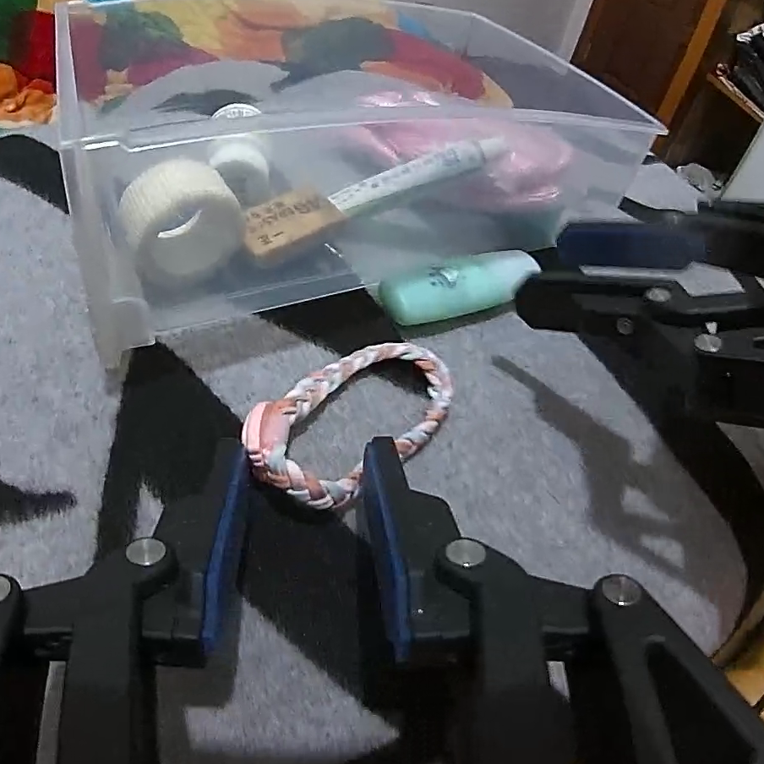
Assess: is the mint-green bottle narrow enough for a finger spread of 4.7 cm?
Answer: Yep
Considering only the image's vertical axis, to reach the white tube, which way does the mint-green bottle need to move?
Answer: up
